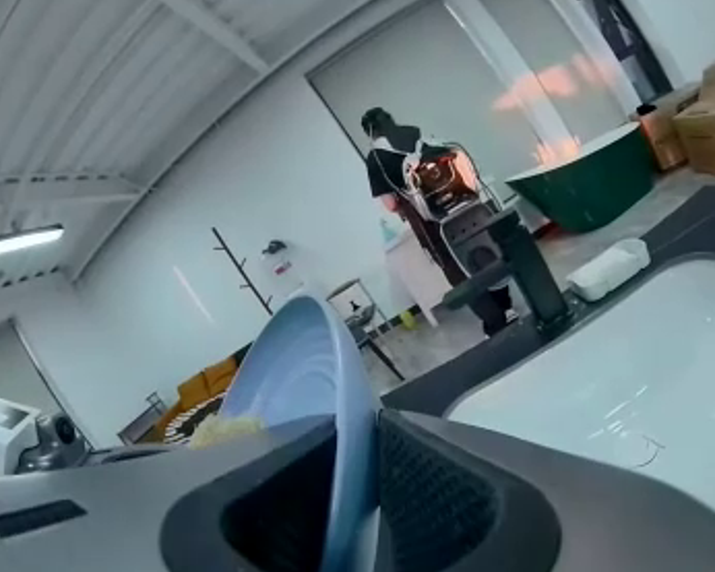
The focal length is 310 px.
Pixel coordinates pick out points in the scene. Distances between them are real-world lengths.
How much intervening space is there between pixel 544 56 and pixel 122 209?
185.31 inches

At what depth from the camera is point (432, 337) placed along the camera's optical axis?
7.763 ft

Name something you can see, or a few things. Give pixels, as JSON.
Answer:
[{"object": "plate", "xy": [356, 459]}]

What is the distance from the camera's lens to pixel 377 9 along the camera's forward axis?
2341mm

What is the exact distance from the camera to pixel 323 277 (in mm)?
3026

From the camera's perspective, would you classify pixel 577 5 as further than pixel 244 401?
Yes

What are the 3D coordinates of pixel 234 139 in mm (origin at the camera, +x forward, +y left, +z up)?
(2822, 1243, 1447)

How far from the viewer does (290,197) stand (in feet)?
9.486

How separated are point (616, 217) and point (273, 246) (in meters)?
2.968

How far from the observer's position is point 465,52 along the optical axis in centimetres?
239.2

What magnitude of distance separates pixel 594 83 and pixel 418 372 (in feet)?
10.214

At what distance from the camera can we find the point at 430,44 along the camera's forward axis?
2422mm

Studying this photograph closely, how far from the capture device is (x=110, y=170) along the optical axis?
2541 mm

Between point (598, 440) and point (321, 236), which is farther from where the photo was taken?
point (321, 236)

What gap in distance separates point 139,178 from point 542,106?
4.139 m

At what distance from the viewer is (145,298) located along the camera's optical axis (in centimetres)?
342.1

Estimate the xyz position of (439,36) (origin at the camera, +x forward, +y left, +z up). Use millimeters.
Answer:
(2389, -762, 2375)

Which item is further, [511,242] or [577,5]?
[577,5]
